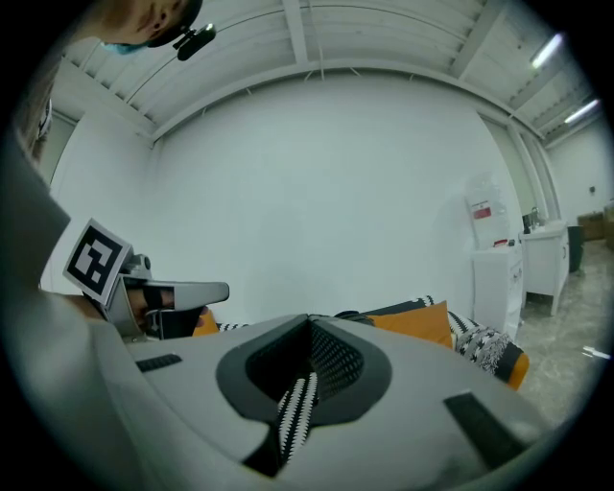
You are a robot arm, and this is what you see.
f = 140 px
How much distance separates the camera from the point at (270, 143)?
Close to 37.5 in.
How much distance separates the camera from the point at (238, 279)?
Close to 35.3 in.
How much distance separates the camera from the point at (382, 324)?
Close to 23.5 in.
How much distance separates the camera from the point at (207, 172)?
Close to 39.5 in.
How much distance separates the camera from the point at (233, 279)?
Close to 35.4 in.
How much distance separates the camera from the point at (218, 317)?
Close to 35.1 in.
